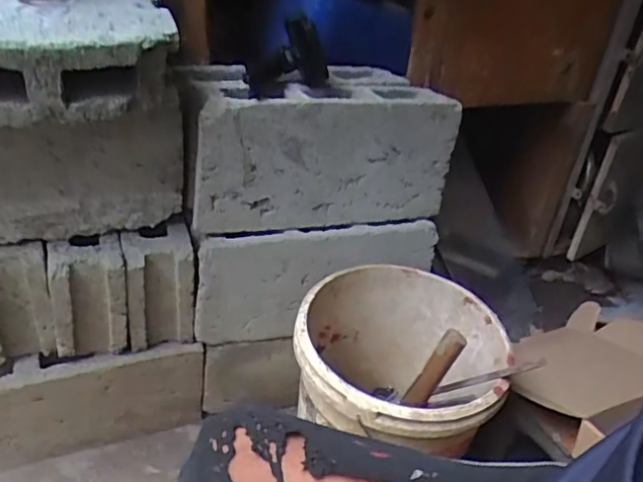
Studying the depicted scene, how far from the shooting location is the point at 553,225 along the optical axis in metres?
1.522

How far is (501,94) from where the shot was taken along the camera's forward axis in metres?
1.238

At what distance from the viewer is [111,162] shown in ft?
2.404

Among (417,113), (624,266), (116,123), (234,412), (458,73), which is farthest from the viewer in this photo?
(624,266)

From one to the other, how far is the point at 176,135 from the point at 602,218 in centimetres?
116.5

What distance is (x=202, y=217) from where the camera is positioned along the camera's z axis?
31.61 inches

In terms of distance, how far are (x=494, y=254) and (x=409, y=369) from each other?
64.6cm

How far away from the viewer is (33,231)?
761 millimetres

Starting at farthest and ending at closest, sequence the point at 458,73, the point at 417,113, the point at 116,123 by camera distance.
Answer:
the point at 458,73 → the point at 417,113 → the point at 116,123

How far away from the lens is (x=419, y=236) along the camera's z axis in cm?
96.2

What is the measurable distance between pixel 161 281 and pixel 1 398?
0.913 ft

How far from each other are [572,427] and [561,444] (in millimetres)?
36

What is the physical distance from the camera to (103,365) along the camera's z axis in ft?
2.847

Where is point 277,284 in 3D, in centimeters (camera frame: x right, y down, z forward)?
(-7.0, 7.0, 89.5)

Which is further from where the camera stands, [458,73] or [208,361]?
[458,73]

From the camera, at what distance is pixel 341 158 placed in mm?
840

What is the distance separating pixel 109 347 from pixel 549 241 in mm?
1187

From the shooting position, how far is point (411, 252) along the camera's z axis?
971 mm

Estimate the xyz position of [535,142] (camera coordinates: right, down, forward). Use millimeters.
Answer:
(516, -237, 1362)

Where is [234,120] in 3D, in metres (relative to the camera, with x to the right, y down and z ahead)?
(-0.113, -0.158, 0.736)

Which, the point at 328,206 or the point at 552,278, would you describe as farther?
the point at 552,278

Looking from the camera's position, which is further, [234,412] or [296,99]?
[296,99]

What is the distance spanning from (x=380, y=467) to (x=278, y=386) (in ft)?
2.232
